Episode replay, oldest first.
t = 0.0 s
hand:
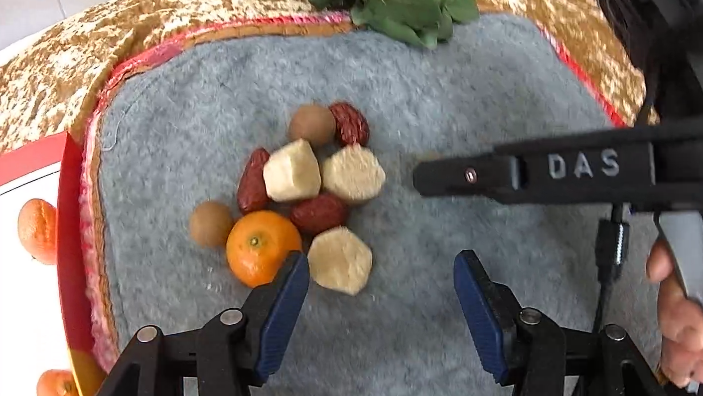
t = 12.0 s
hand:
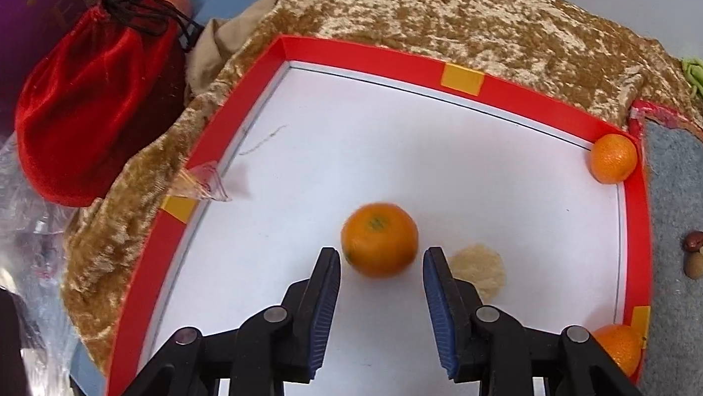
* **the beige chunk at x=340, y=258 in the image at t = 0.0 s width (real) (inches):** 1
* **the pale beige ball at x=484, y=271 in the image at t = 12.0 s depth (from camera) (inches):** 5
